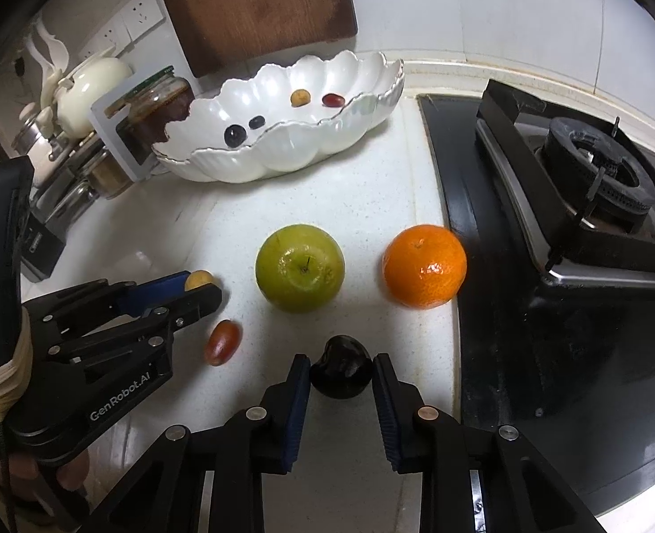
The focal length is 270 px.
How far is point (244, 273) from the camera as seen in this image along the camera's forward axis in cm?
19.1

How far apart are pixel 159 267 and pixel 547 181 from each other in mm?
308

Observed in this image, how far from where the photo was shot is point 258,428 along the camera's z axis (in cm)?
6.7

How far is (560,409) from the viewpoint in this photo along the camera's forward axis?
0.087 metres

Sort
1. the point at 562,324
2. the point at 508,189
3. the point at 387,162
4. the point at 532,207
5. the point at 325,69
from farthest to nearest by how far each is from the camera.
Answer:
the point at 325,69, the point at 387,162, the point at 508,189, the point at 532,207, the point at 562,324

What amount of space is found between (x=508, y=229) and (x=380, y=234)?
3.60 inches

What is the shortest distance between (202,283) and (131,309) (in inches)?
2.03

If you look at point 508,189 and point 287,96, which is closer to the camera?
point 508,189

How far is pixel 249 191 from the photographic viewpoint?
0.250m

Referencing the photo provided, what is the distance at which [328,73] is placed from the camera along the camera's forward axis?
0.323 m

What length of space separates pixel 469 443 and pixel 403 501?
0.068 m

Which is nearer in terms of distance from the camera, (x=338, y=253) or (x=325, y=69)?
(x=338, y=253)

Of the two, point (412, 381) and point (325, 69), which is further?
point (325, 69)

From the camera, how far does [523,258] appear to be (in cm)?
14.3

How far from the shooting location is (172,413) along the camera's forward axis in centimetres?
14.0

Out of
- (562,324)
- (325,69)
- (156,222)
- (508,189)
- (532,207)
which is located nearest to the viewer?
(562,324)

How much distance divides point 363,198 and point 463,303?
111mm

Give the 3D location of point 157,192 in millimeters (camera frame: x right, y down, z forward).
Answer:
(-237, -106, 320)

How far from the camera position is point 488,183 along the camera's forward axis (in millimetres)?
187

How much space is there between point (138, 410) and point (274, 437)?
0.156 metres

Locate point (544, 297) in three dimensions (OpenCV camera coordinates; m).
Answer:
(0.129, 0.016, 0.125)

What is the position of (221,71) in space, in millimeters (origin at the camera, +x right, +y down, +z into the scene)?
(-182, -334, 353)

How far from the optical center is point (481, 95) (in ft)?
0.972
